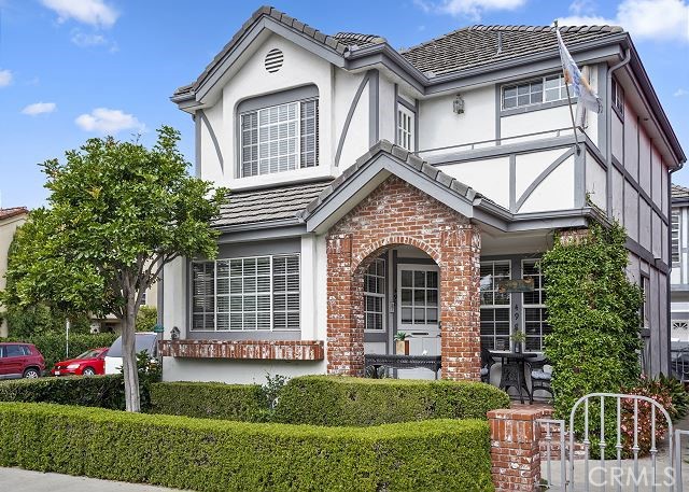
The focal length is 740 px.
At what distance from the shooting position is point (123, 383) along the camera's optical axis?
14.1 meters

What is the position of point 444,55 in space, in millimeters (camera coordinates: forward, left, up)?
(15758, -2122, 4061)

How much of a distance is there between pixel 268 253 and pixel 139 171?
2.68 metres

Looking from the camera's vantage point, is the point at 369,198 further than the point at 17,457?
Yes

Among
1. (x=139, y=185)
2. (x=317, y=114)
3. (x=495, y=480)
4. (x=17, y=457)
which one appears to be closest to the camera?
(x=495, y=480)

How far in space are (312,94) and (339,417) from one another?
650cm

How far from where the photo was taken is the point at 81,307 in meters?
11.8

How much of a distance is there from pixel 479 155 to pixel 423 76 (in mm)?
2821

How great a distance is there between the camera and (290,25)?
46.9 ft

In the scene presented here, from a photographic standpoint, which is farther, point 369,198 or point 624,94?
point 624,94

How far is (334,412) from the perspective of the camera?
36.7 feet

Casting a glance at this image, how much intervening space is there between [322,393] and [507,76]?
6.65 meters

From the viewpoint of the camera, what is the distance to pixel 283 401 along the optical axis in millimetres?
11969

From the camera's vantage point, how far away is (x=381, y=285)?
13992 millimetres

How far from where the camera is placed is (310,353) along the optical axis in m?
12.3

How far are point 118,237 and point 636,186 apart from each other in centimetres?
1038

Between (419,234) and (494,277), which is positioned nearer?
(419,234)

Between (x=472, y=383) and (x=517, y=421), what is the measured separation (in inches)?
93.1

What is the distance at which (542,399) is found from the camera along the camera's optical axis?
518 inches

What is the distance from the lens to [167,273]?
14539 millimetres

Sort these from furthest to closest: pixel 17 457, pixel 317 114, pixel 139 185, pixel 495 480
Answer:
1. pixel 317 114
2. pixel 139 185
3. pixel 17 457
4. pixel 495 480

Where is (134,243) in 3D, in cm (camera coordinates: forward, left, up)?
(1181, 336, 3)

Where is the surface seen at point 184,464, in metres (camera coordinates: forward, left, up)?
(8.50, 1.84, -2.51)
